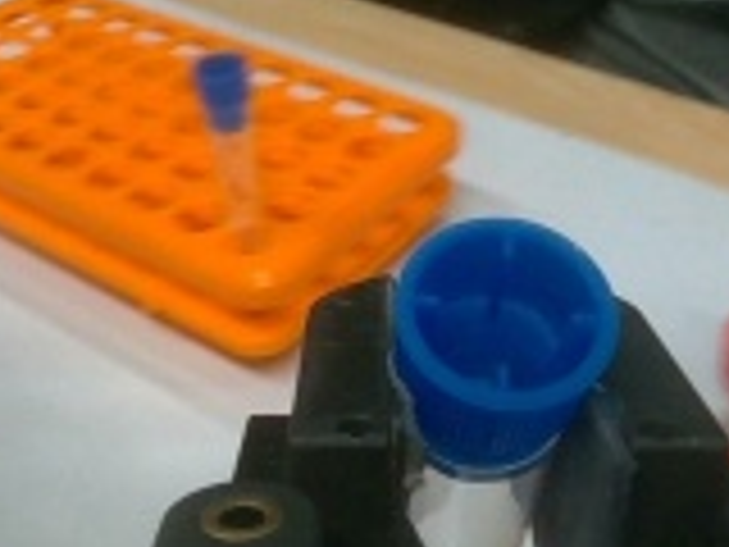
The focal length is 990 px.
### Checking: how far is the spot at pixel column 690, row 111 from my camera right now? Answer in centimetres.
51.3 centimetres

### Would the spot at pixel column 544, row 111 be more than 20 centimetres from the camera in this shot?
Yes

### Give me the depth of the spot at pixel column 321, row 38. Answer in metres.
0.583 metres

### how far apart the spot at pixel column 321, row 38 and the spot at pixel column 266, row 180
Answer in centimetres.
25.0 centimetres

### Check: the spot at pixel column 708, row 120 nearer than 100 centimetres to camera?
Yes

